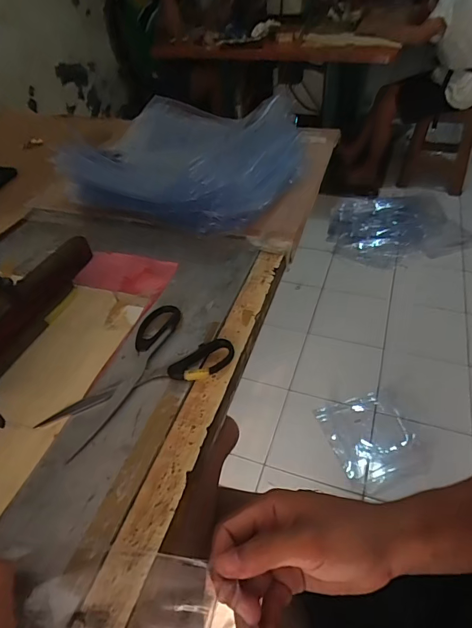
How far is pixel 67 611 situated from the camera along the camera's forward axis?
10.59 inches

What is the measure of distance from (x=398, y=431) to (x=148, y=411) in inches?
47.67

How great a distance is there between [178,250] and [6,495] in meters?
0.373

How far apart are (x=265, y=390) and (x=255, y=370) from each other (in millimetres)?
83

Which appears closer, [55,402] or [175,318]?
[55,402]

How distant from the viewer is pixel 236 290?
1.701ft

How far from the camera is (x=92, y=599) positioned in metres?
0.276

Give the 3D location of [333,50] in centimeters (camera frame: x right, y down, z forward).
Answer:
(54.6, -148.1, 228.0)

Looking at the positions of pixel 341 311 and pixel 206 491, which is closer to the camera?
pixel 206 491

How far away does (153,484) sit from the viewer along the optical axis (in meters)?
0.334

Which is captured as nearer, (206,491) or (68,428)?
(68,428)

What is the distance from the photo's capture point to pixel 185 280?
53.3 centimetres

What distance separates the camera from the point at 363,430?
4.492 ft

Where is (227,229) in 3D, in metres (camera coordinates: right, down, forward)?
(-0.013, -0.122, 0.587)

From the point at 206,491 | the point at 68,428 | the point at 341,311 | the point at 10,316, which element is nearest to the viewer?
the point at 68,428

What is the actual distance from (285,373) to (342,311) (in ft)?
1.558

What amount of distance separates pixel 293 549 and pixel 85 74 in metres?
2.859

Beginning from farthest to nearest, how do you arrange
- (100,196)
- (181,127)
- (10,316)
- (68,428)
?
(181,127) > (100,196) > (10,316) > (68,428)

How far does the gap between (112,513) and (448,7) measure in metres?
2.862

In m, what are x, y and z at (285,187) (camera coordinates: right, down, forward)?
(0.084, -0.216, 0.692)

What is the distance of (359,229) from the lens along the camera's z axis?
7.375ft

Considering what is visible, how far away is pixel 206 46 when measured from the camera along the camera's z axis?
87.65 inches

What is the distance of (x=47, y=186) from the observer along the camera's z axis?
0.716m
